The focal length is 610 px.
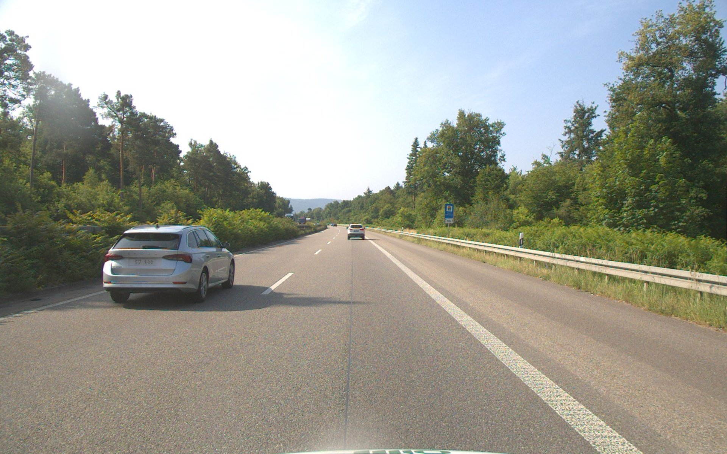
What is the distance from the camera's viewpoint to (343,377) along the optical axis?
6202mm

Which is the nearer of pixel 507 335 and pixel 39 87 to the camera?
pixel 507 335

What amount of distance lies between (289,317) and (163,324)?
200 centimetres

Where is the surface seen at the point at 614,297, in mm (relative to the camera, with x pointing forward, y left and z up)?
(13413, -5375, -1548)

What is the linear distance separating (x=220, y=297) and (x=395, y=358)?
658 cm

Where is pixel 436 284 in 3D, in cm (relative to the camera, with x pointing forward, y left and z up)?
(1581, -174, -151)

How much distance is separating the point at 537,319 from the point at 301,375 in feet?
17.2

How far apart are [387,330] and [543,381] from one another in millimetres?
3253

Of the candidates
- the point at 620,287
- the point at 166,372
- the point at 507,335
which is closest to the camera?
the point at 166,372

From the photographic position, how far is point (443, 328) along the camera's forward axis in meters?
9.02

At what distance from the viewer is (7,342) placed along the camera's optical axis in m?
7.84

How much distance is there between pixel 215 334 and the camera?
8471mm

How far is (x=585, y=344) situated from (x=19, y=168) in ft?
276

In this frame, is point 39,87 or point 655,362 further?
point 39,87

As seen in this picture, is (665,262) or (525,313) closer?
(525,313)

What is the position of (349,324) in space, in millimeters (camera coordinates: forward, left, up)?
(9339, 299, -1469)

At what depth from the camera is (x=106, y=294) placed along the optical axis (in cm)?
926

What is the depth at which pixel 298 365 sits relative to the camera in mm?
6649

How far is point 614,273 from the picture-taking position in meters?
15.7

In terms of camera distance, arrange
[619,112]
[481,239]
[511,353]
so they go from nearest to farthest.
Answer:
[511,353], [481,239], [619,112]

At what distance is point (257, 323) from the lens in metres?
9.35

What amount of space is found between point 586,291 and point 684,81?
38.2 m

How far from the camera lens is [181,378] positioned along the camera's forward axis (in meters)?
6.05
